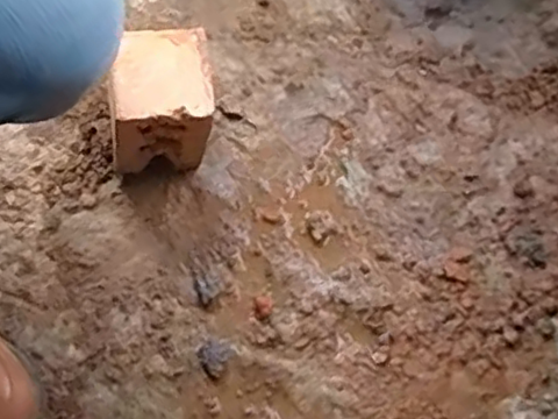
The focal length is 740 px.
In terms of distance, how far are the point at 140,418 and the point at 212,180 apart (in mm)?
185

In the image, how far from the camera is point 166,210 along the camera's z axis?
57.4 cm

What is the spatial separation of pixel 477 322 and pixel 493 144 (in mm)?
145

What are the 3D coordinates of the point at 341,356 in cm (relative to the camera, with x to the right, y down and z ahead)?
(4.3, 10.4, 53.9)

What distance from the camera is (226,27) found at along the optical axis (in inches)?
26.68

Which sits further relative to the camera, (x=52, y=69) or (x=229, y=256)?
(x=229, y=256)

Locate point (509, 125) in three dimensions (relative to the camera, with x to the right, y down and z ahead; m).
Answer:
(0.188, -0.070, 0.618)

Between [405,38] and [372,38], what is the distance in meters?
0.030

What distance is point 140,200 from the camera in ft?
1.890

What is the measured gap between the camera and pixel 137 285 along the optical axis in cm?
55.2

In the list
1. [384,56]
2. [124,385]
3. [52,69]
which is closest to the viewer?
[52,69]

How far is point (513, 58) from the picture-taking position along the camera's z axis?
0.672 meters

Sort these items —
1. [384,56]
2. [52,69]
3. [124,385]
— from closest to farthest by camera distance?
[52,69] < [124,385] < [384,56]

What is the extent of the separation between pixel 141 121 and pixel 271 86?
0.501 feet

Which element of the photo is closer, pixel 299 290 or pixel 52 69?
pixel 52 69

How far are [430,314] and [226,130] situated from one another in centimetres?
21.4

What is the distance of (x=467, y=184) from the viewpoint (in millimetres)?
586

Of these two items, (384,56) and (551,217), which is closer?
(551,217)

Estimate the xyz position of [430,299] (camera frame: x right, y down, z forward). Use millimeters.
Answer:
(110, 65, 559)

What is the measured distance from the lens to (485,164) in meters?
0.593

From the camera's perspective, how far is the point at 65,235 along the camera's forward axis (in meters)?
0.562

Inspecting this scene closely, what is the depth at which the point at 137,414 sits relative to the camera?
20.42 inches

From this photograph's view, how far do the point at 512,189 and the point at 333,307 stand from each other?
16.8 cm
